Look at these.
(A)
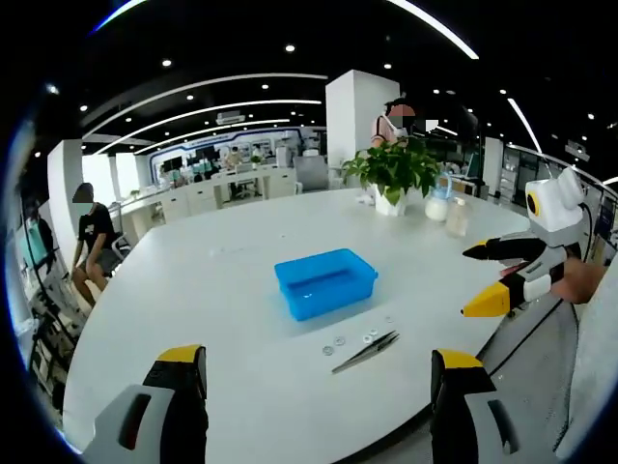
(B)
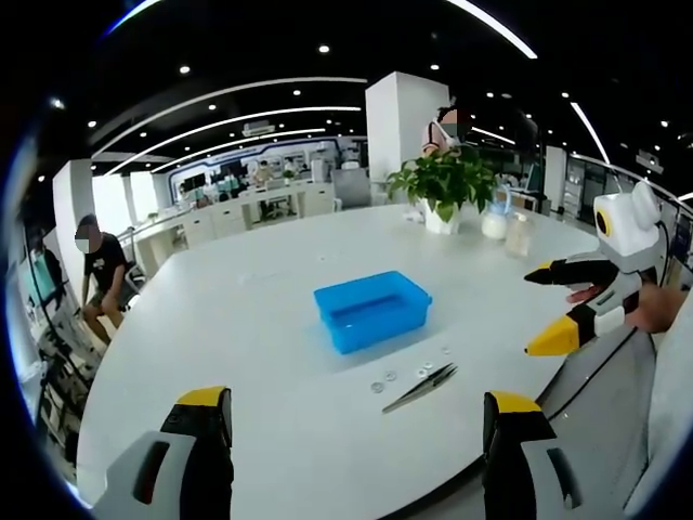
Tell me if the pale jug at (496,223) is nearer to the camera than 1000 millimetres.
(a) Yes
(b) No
a
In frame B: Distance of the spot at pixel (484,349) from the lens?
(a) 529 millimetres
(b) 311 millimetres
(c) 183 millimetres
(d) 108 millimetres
b
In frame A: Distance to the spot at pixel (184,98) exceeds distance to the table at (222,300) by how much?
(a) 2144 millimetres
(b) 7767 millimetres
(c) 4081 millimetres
a
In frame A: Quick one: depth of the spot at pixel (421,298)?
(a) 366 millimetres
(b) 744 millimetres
a
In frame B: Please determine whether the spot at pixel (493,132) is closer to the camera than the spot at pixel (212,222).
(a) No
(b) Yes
a
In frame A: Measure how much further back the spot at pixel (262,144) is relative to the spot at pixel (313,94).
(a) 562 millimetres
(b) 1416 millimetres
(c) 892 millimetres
c
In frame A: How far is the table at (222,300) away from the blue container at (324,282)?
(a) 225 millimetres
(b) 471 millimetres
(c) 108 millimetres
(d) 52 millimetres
a
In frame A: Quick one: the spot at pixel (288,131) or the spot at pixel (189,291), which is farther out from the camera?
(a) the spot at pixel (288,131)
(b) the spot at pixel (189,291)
a
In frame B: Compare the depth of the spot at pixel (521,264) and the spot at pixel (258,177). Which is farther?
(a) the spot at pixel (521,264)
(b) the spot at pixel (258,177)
b
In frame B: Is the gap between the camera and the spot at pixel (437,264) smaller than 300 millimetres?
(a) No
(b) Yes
a
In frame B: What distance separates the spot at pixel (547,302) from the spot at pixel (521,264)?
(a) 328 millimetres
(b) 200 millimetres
b
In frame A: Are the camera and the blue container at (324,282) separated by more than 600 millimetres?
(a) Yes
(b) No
b
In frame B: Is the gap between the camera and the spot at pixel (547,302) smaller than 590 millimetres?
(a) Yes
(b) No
a
